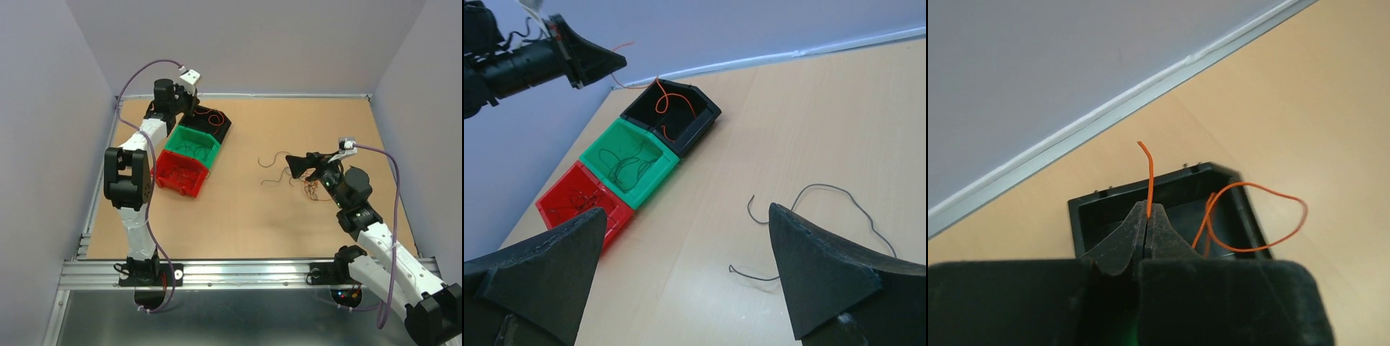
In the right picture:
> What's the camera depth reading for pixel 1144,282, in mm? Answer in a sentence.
It's about 35 mm away.
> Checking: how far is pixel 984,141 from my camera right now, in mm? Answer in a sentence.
I'd estimate 331 mm.
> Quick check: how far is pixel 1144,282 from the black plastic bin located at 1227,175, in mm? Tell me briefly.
Looks like 268 mm.
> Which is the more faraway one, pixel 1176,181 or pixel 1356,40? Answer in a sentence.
Pixel 1356,40 lies farther out.
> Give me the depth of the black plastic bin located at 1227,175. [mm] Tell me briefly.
Approximately 292 mm.
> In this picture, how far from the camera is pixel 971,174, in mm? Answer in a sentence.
The camera is 356 mm from pixel 971,174.
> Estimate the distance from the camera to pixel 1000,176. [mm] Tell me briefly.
About 374 mm.
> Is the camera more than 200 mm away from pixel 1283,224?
Yes
